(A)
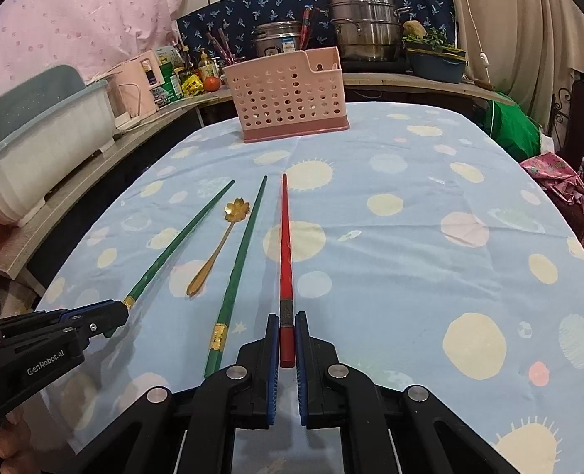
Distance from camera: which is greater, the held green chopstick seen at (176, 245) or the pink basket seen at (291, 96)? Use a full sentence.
Of the held green chopstick seen at (176, 245) and the pink basket seen at (291, 96), the more remote from the camera is the pink basket.
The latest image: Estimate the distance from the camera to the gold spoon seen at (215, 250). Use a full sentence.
The range from the camera to the gold spoon seen at (215, 250) is 8.9 in.
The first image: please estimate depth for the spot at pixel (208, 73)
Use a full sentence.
Along the camera's viewing axis, the spot at pixel (208, 73) is 40.3 in out.
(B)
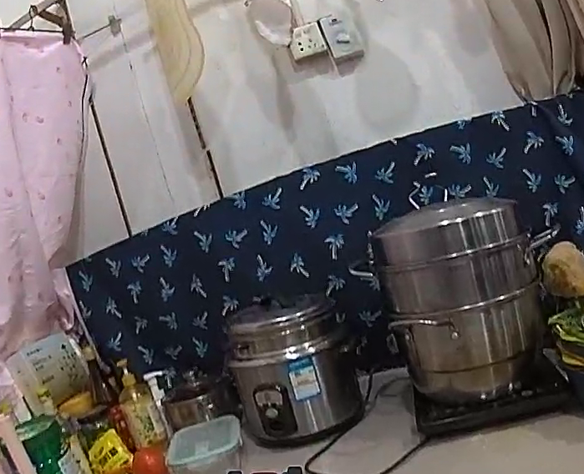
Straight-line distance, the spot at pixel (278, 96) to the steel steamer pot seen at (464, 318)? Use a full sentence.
From the spot at pixel (278, 96) to the steel steamer pot seen at (464, 318) it is 30.9 in.
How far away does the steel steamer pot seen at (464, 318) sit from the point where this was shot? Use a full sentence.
Relative to the camera, the steel steamer pot seen at (464, 318) sits at a depth of 30.7 in.
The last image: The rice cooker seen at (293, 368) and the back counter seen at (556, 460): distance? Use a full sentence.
The back counter seen at (556, 460) lies at a distance from the rice cooker seen at (293, 368) of about 19.4 in.
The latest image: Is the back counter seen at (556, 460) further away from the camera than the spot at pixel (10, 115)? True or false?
false
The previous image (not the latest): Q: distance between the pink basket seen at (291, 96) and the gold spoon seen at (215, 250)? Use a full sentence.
In the real scene, the pink basket seen at (291, 96) and the gold spoon seen at (215, 250) are separated by 11.1 in, point to point.
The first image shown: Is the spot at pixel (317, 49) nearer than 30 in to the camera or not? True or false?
true
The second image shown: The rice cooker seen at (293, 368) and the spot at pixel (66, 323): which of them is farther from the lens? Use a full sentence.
When the rice cooker seen at (293, 368) and the spot at pixel (66, 323) are compared by camera distance, the farther is the spot at pixel (66, 323).
